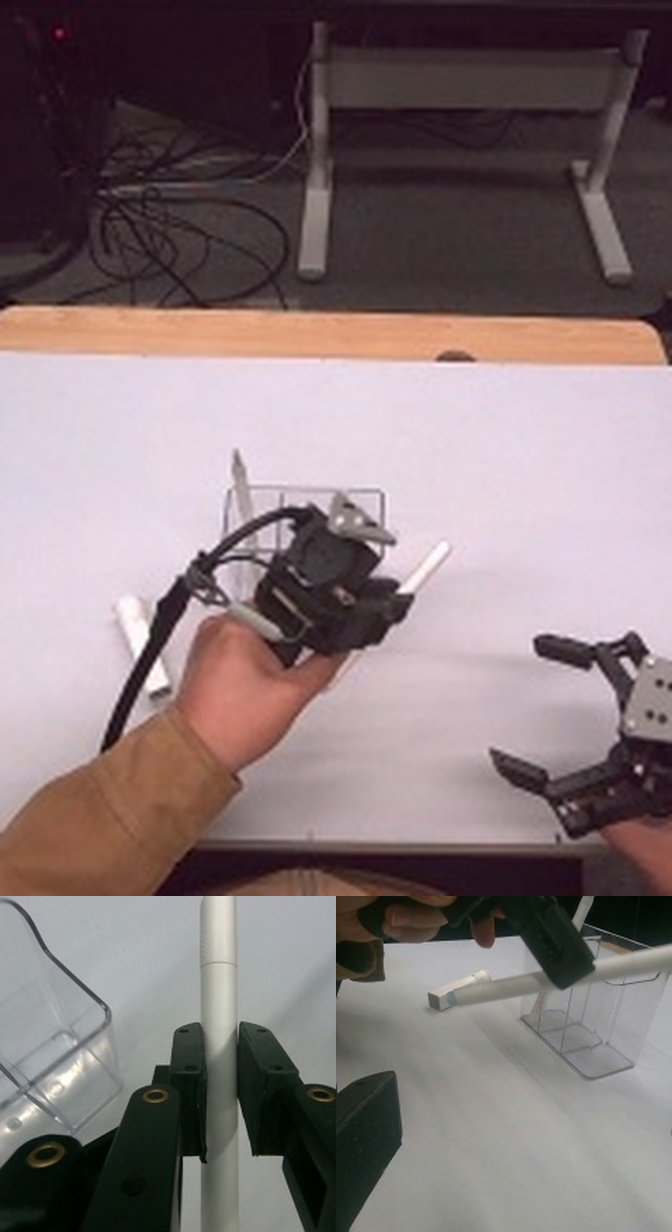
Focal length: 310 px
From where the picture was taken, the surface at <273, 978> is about 243 millimetres away.
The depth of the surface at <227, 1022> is 93 millimetres.
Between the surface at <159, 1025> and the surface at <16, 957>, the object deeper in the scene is the surface at <159, 1025>.
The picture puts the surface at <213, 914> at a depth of 94 millimetres.
